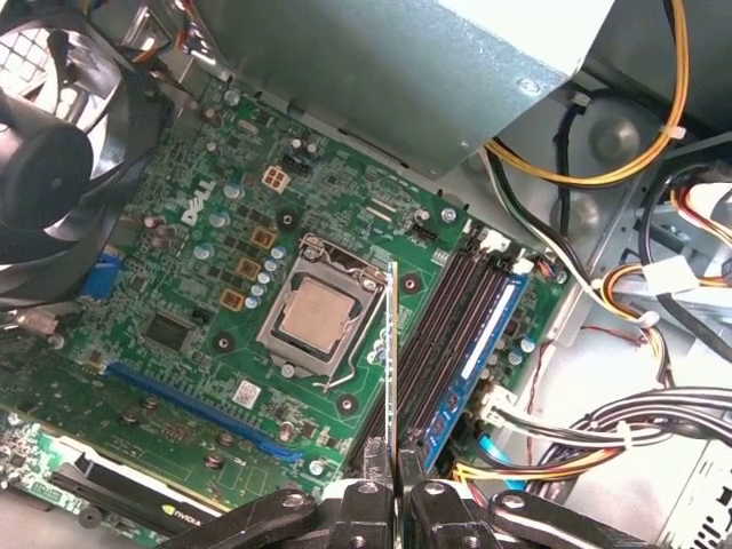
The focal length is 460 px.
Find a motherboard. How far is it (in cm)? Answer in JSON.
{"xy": [214, 363], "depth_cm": 24.6}
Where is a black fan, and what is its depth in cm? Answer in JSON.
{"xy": [72, 166], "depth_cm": 14.7}
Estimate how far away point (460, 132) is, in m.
0.174
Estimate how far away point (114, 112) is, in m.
0.168
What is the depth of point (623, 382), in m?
0.279
